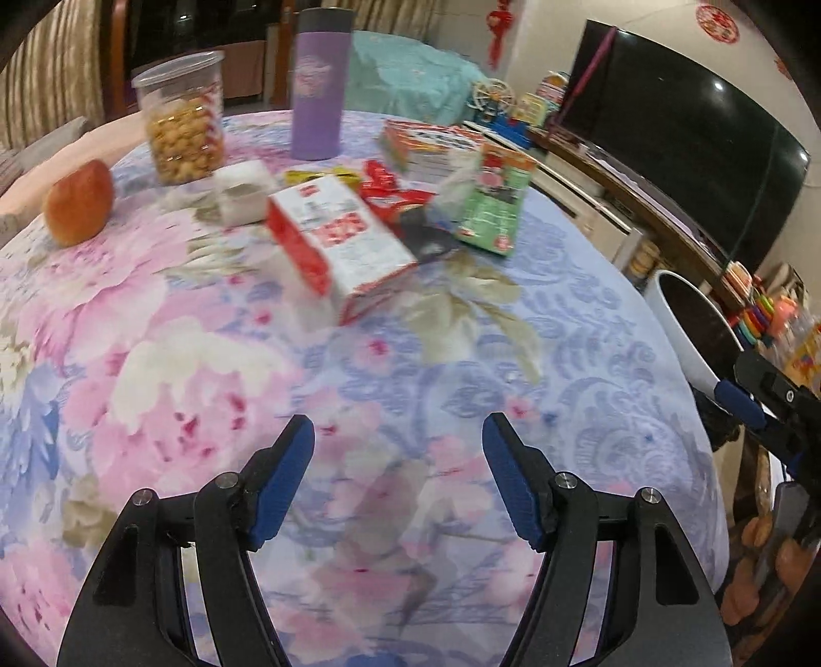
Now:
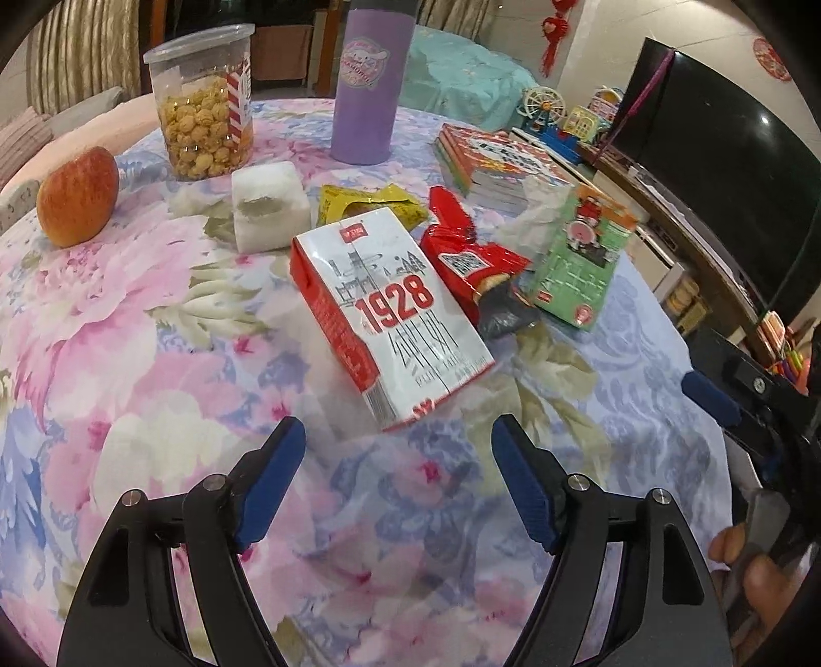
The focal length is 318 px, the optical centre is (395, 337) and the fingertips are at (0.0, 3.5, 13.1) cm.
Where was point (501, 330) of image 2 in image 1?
[430, 256]
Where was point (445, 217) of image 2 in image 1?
[377, 177]
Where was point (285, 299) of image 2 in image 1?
[264, 251]
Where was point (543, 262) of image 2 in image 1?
[461, 207]
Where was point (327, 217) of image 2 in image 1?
[290, 185]
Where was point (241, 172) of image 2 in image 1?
[221, 169]
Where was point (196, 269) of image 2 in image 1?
[192, 241]
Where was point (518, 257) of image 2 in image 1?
[429, 196]
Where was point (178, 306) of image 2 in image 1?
[180, 266]
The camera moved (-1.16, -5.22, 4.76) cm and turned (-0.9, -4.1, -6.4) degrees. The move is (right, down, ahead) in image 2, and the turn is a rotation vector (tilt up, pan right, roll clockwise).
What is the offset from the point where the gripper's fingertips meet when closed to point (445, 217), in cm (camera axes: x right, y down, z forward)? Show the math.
In image 1: (377, 177)
Lens distortion: too large to triangulate
Estimated depth ≈ 14.5 cm
Right of the camera ≈ 2.4 cm
Down from the camera ≈ -5.8 cm
From the fingertips = (right, down, depth) − fingertips = (2.4, -5.8, 14.5) − (0.0, 3.5, 13.1) = (2.4, -9.3, 1.4) cm
Between the fingers? no
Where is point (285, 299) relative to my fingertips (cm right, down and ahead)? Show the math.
In image 1: (264, 251)
Lens distortion: too large to triangulate
Estimated depth ≈ 15.9 cm
Right of the camera ≈ -5.8 cm
Down from the camera ≈ -2.0 cm
From the fingertips = (right, down, depth) − fingertips = (-5.8, -2.0, 15.9) − (0.0, 3.5, 13.1) = (-5.8, -5.5, 2.8) cm
Between the fingers? no
